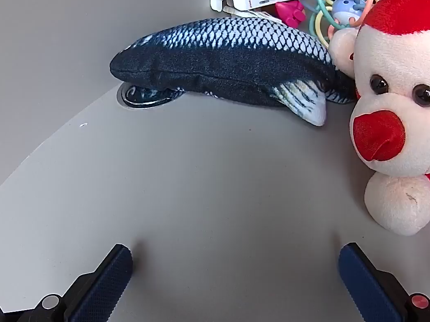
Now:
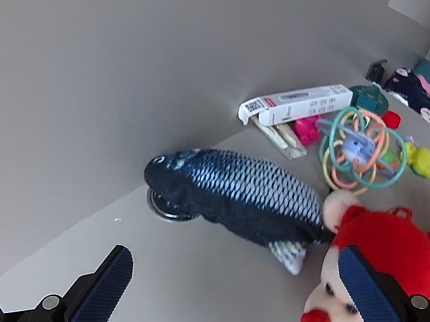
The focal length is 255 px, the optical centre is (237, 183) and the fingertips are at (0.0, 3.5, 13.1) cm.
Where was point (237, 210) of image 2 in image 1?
[223, 59]
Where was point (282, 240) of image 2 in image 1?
[290, 80]
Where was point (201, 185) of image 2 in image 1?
[174, 45]
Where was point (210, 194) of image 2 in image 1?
[186, 50]
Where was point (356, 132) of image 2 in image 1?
out of view
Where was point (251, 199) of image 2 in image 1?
[238, 42]
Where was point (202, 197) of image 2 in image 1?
[177, 57]
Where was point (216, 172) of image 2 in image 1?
[190, 30]
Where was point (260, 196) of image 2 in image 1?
[248, 37]
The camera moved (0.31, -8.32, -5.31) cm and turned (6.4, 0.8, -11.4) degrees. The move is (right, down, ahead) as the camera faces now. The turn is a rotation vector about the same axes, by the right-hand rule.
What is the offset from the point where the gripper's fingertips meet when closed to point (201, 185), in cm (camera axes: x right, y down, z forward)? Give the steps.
Match in image 1: (174, 45)
Lens distortion: too large to triangulate
Depth ≈ 21.2 cm
Right of the camera = (x - centre x) * depth / focal length = (201 - 237) * 21.2 / 255 = -3.0 cm
Down from the camera = (y - centre y) * depth / focal length = (185 - 183) * 21.2 / 255 = 0.2 cm
Offset = (right, down, depth) - fingertips = (-3.0, 0.2, 21.2) - (0.0, 3.5, 13.1) = (-3.0, -3.3, 8.1) cm
Would closing now pinch that exact spot? no
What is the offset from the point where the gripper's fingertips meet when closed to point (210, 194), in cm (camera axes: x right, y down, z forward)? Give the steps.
Match in image 1: (186, 50)
Lens distortion: too large to triangulate
Depth ≈ 20.9 cm
Right of the camera = (x - centre x) * depth / focal length = (210 - 237) * 20.9 / 255 = -2.2 cm
Down from the camera = (y - centre y) * depth / focal length = (194 - 183) * 20.9 / 255 = 0.9 cm
Offset = (right, down, depth) - fingertips = (-2.2, 0.9, 20.9) - (0.0, 3.5, 13.1) = (-2.2, -2.6, 7.8) cm
Would closing now pinch that exact spot? no
